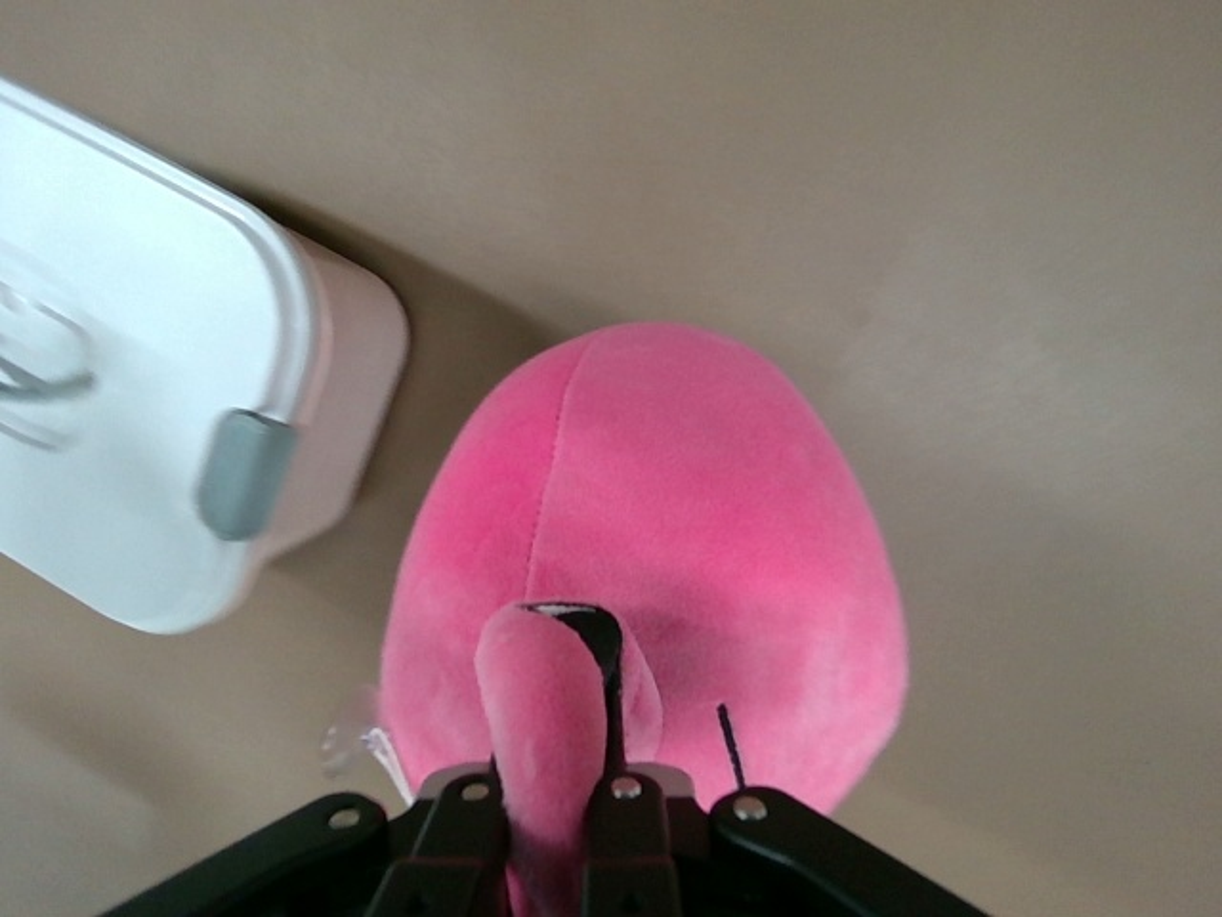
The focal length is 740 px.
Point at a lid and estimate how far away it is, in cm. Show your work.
Position in the image: (159, 306)
Endpoints: (158, 157), (158, 629)
Size in the image = 629 − 157 = 472 px
Real size ≈ 24.3 cm
Depth = focal length × real size / size in the image = 740 × 24.3 / 472 = 38.1 cm
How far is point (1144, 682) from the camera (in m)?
0.416
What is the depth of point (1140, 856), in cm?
42.9
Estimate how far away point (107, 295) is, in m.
0.366
